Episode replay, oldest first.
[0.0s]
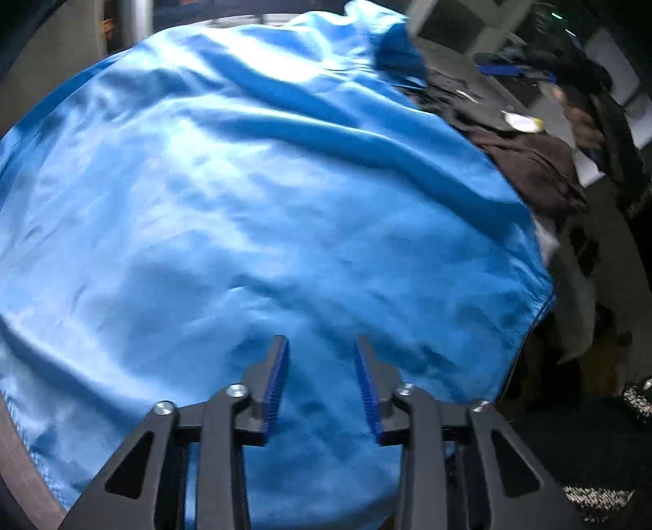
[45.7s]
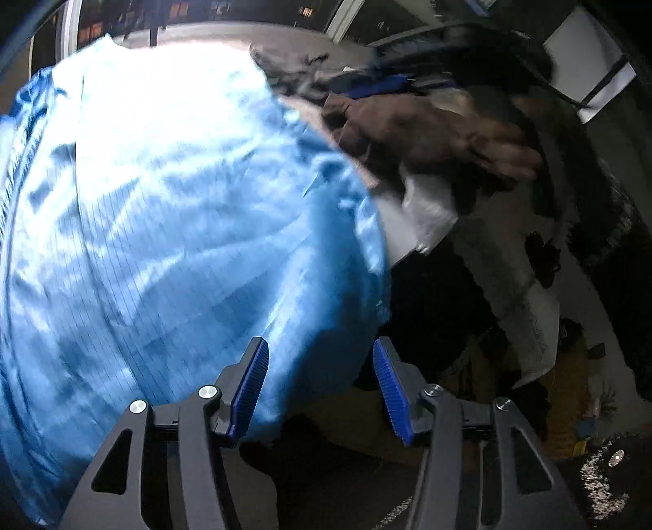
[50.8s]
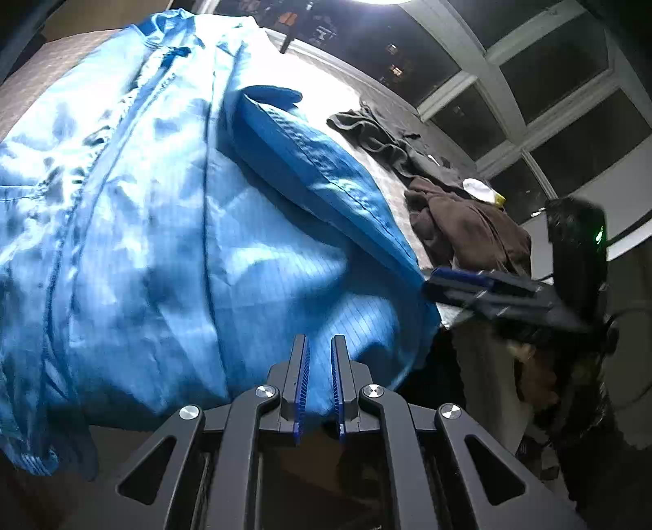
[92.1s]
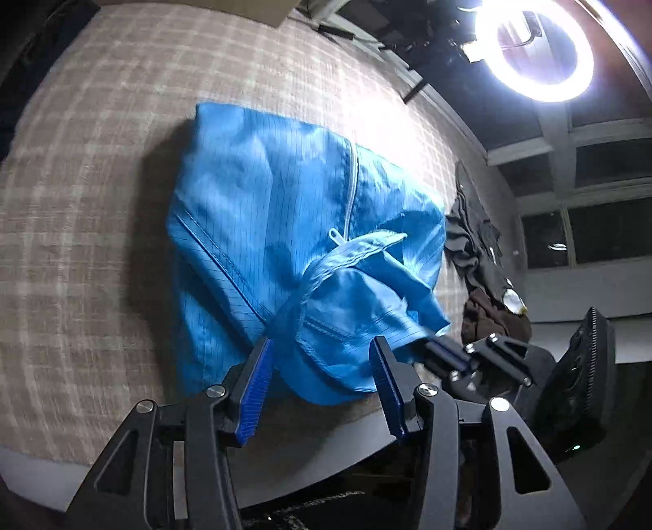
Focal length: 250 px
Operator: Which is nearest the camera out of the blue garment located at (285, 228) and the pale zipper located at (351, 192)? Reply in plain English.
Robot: Checking the blue garment located at (285, 228) against the pale zipper located at (351, 192), the one with less depth is the blue garment.
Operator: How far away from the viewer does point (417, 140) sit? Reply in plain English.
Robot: Seen from the camera, point (417, 140) lies at a depth of 0.445 meters.
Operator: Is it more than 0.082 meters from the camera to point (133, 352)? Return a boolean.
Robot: True
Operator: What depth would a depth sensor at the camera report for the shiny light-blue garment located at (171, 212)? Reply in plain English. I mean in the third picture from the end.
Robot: The camera is separated from the shiny light-blue garment located at (171, 212) by 0.139 meters.
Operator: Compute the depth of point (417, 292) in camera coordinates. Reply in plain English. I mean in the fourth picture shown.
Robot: From where the picture was taken, point (417, 292) is about 0.226 meters away.
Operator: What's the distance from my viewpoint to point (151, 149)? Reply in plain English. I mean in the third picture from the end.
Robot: Point (151, 149) sits 0.151 meters from the camera.
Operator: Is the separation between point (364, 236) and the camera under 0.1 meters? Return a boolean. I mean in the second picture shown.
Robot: False
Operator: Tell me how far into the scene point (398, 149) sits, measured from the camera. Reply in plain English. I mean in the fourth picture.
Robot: The distance from the camera to point (398, 149) is 0.392 meters.
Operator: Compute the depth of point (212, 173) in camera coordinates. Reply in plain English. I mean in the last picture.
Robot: From where the picture was taken, point (212, 173) is about 0.163 meters away.
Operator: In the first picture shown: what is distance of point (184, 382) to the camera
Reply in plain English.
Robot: Looking through the camera, point (184, 382) is about 0.137 meters away.
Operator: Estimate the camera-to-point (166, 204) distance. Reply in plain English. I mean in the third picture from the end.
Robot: Relative to the camera, point (166, 204) sits at a depth of 0.139 meters.
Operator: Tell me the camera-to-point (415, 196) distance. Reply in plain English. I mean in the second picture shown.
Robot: Measured from the camera, point (415, 196) is 0.239 meters away.
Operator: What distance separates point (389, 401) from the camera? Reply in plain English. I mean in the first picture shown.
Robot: From where the picture was taken, point (389, 401) is about 0.072 meters away.
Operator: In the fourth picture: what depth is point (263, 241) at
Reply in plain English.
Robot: Point (263, 241) appears at a camera distance of 0.197 meters.
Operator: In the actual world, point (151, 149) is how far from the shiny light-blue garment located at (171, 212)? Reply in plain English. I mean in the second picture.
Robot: A string stretched from point (151, 149) to the shiny light-blue garment located at (171, 212) would measure 0.076 meters.
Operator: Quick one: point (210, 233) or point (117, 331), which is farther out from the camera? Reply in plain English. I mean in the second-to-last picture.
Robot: Of point (117, 331) and point (210, 233), the one farther from the camera is point (210, 233).
